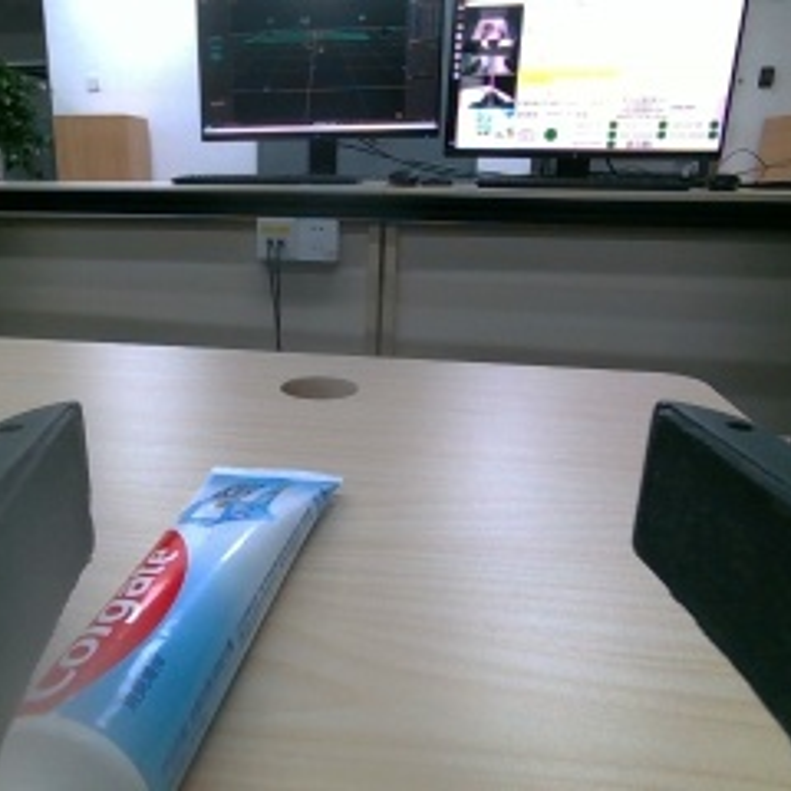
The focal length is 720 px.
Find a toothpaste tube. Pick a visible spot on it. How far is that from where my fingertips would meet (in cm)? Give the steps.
Where the fingertips would meet: at (358, 436), depth ≈ 11.2 cm
Toothpaste tube: at (120, 703), depth ≈ 14.4 cm
Ahead = object depth - fingertip depth = 14.4 - 11.2 = 3.2 cm
Right of the fingertips ≈ -4.5 cm
Down from the fingertips ≈ 5.6 cm
Distance = √(ahead² + right² + down²) = √(3.2² + (-4.5)² + 5.6²) = 7.9 cm
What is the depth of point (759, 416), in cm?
147.0
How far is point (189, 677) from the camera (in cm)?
16.2
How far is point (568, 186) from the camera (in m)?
1.494
